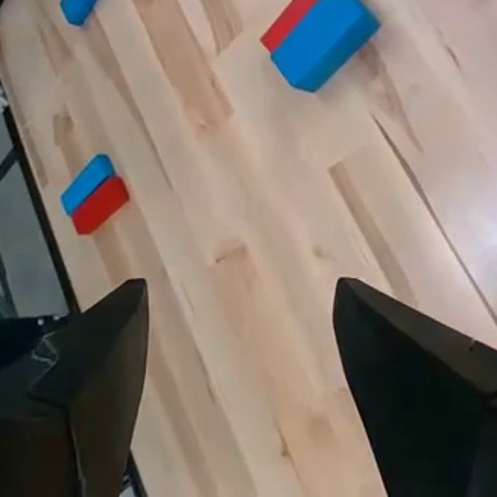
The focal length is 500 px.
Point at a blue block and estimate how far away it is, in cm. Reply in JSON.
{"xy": [338, 25], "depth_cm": 29.5}
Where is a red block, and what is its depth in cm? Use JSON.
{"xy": [111, 195], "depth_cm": 46.8}
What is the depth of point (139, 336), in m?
0.090
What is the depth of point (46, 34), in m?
0.548
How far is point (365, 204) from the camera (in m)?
0.319
